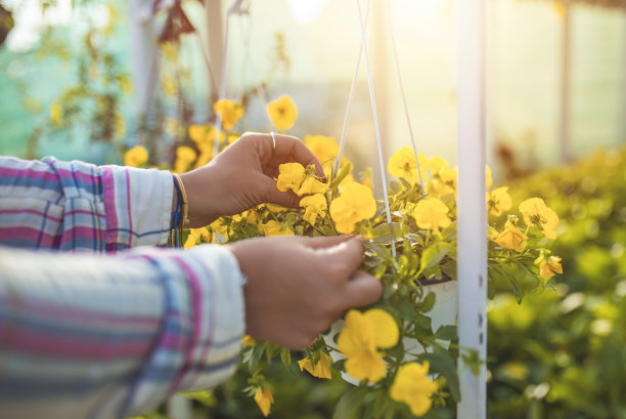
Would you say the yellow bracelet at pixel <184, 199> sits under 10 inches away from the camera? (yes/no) No
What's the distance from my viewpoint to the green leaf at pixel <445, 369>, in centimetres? 57.1 centimetres
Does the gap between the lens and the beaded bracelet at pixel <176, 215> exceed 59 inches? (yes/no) No
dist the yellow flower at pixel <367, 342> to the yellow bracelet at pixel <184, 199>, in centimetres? 24.6 centimetres
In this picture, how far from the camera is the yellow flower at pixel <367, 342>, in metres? 0.547 metres
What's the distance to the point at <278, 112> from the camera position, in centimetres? 79.9 centimetres
